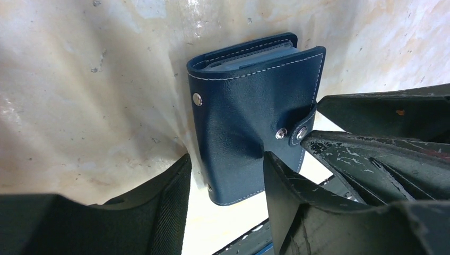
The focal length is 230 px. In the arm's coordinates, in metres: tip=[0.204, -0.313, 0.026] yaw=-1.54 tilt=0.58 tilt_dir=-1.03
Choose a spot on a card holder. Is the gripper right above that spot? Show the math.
Card holder: at (253, 99)
Spot straight below the gripper: (228, 157)
Offset right in the picture ≈ 0.009 m
Offset up in the picture ≈ 0.044 m
Picture right, in the arm's axes = (cos(yaw), sin(yaw)) = (cos(-1.54), sin(-1.54)) = (0.031, -1.000)
Picture up, in the arm's axes = (-sin(yaw), cos(yaw)) = (1.000, 0.031)
Move = offset right × picture right + offset up × picture up = 0.009 × (0.031, -1.000) + 0.044 × (1.000, 0.031) = (0.044, -0.008) m
New position = tip + move = (0.204, -0.313) + (0.044, -0.008) = (0.248, -0.321) m
Length of the move = √(0.044² + (-0.008)²) = 0.045 m
Lined up (within 0.02 m)? 0.045 ≥ 0.02, so no
